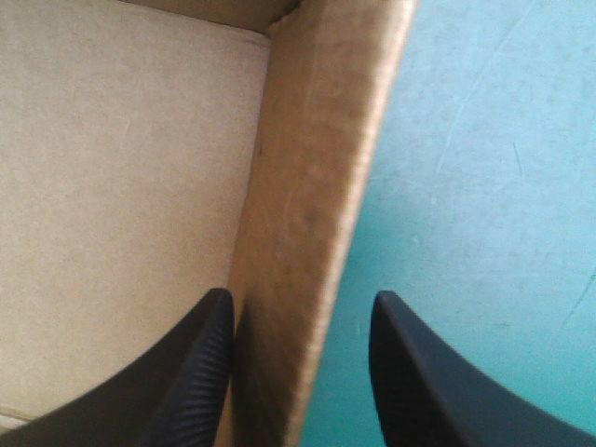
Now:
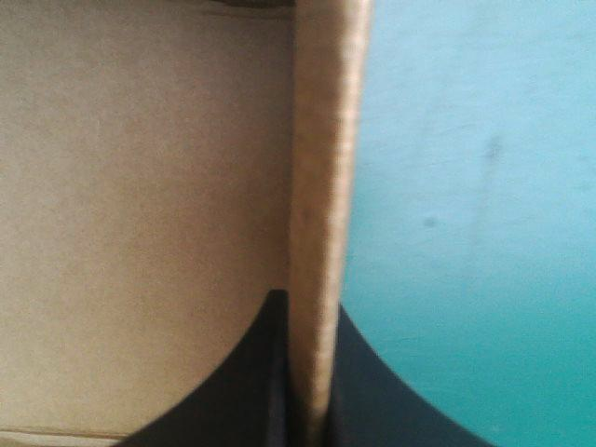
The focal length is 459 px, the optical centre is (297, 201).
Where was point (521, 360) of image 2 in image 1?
out of view
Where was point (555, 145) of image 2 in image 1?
out of view
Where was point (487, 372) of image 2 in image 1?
out of view
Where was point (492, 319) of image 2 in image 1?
out of view
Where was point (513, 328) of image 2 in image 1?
out of view
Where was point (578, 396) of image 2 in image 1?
out of view
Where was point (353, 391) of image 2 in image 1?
on the gripper
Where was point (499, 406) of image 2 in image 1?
out of view
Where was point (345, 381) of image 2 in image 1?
on the gripper
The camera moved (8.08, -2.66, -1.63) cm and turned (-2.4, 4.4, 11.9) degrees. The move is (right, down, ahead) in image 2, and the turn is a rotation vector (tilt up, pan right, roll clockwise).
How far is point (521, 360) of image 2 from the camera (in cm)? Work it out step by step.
In image 1: out of view, so can't triangulate
Depth by eye ≈ 21.6 cm
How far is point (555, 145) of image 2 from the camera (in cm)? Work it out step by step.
In image 1: out of view, so can't triangulate
Depth by eye ≈ 19.5 cm
